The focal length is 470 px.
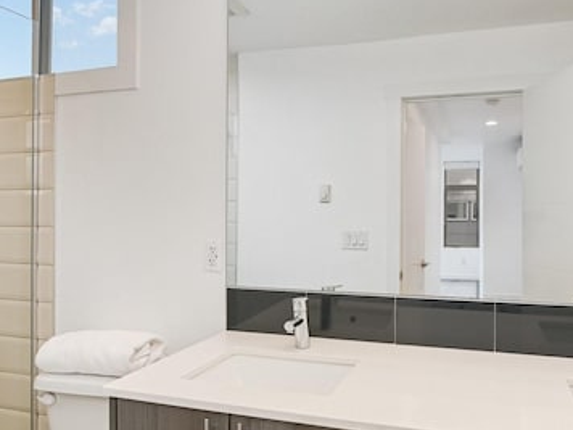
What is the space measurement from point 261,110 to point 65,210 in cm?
95

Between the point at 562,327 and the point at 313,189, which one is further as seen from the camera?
the point at 313,189

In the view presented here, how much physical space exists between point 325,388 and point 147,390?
498 mm

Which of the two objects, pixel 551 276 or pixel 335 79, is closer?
pixel 551 276

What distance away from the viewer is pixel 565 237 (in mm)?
1369

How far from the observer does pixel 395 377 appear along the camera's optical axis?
4.06 feet

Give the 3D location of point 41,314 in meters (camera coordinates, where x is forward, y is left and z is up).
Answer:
(2.17, 1.02, -0.42)

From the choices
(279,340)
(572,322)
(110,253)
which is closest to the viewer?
(572,322)

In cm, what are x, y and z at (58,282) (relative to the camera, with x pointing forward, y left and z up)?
(212, 93, -28)

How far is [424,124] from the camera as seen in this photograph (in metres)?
1.57

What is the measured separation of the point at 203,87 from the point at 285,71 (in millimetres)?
314

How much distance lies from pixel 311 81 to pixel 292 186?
386 mm

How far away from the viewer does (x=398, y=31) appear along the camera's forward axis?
62.0 inches

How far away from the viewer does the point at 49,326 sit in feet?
7.06

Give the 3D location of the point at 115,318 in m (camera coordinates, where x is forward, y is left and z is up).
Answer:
(2.00, 0.67, -0.41)

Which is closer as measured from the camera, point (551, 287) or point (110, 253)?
point (551, 287)

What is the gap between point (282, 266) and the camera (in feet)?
5.71

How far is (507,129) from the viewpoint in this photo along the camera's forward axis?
1.42m

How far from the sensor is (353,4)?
1.62 m

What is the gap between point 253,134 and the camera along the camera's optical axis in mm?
1773

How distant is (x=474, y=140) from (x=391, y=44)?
438 mm

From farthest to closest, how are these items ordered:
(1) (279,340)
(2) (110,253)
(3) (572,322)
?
(2) (110,253) > (1) (279,340) > (3) (572,322)

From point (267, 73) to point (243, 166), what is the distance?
1.16 ft
